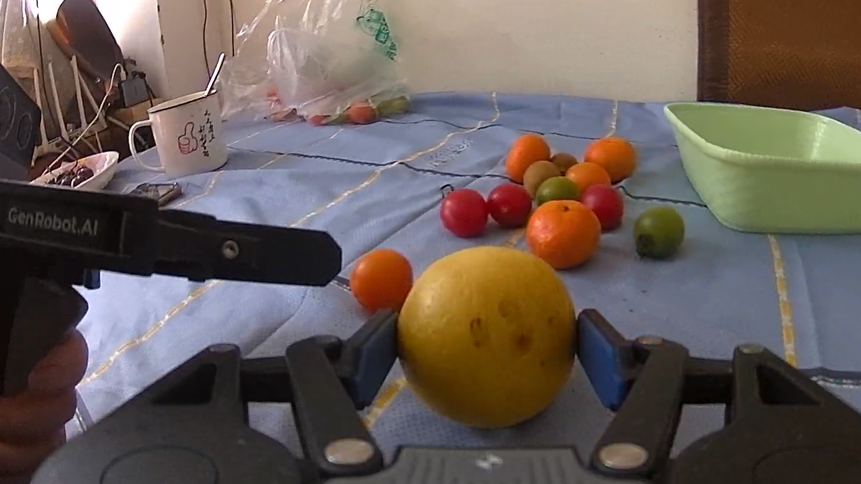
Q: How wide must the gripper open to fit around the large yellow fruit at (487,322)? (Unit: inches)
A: about 1.9 in
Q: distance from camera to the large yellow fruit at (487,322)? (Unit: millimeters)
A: about 117 mm
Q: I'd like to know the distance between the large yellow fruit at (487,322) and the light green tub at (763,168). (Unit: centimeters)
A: about 20.2 cm
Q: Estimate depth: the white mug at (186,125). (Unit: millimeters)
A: about 424 mm
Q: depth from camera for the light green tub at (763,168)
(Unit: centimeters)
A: about 23.1 cm
